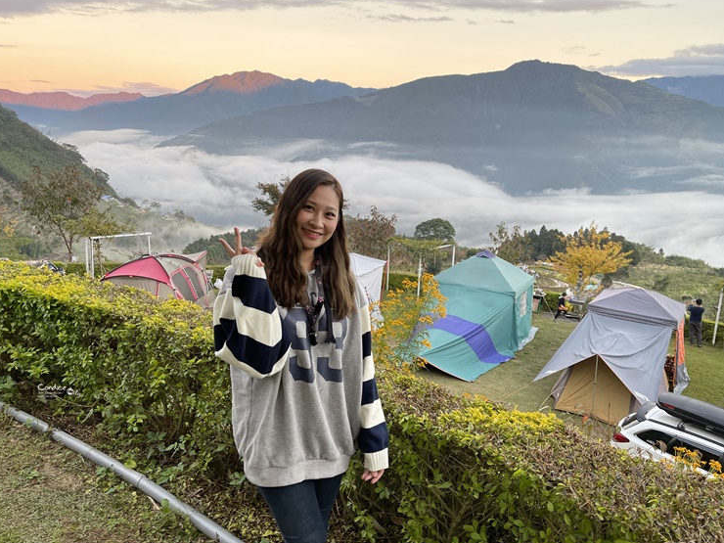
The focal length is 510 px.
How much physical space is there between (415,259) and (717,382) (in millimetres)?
11177

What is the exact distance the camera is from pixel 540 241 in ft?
147

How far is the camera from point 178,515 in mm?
2273

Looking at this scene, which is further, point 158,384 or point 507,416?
point 158,384

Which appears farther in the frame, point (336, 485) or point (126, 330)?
point (126, 330)

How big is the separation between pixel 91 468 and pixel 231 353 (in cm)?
198

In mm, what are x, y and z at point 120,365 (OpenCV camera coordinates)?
(-1338, 522, 2832)

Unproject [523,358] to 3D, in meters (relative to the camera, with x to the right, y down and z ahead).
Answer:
(3.42, 1.84, 10.62)

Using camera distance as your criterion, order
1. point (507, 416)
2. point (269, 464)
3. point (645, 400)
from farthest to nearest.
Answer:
1. point (645, 400)
2. point (507, 416)
3. point (269, 464)

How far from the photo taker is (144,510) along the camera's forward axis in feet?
7.71

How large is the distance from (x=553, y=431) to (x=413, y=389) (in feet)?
1.86

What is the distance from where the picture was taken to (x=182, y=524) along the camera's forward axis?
7.34 ft

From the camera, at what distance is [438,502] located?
5.97 ft

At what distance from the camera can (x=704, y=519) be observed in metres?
1.31

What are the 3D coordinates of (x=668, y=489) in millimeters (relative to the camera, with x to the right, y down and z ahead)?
(871, 620, 1421)

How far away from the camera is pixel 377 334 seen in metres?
5.48

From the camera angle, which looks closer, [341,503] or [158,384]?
[341,503]

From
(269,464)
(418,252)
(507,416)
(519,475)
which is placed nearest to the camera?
(269,464)

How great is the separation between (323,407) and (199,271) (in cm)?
1130

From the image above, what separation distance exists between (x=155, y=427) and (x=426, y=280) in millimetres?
4735

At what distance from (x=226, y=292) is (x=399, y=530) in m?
1.33

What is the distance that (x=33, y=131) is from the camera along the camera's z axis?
169 ft

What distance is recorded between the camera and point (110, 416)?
289cm
